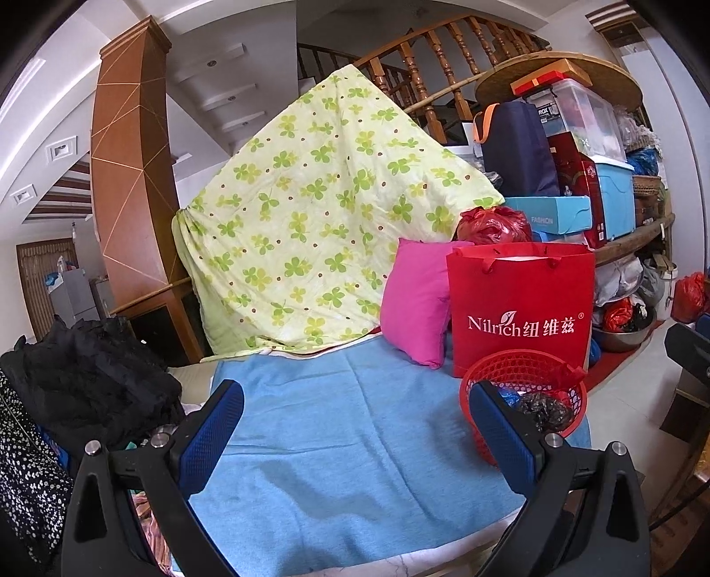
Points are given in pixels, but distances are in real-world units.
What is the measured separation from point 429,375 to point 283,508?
19.77 inches

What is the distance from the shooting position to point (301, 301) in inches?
48.06

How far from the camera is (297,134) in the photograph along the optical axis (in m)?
1.137

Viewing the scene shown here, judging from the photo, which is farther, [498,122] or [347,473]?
[498,122]

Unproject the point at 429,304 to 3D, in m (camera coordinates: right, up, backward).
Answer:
(0.206, 0.002, -0.728)

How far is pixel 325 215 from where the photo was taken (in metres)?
1.217

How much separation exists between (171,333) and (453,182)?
1.318 m

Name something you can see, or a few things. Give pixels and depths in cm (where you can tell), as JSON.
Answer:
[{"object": "red paper bag", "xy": [524, 306], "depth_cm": 45.7}, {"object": "clover-print quilt", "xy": [310, 231], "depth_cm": 122.2}, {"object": "crumpled black bag", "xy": [543, 408], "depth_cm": 33.7}, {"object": "pink pillow", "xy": [417, 302], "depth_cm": 76.1}, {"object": "blue cloth", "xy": [337, 435], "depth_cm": 57.6}, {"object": "wooden pillar", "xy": [129, 177]}]

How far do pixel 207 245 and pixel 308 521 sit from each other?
1.204 m

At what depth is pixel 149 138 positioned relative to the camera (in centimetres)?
87.8

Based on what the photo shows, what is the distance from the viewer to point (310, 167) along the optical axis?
117.2cm

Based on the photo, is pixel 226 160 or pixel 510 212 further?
pixel 226 160

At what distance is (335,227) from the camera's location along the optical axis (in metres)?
1.230

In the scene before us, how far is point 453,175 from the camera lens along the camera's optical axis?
2.660 feet

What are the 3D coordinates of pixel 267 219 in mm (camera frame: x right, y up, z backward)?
(-408, 402, -1188)

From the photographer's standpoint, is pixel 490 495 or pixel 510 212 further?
pixel 510 212

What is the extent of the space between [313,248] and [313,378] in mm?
631

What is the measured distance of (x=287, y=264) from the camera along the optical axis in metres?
1.227
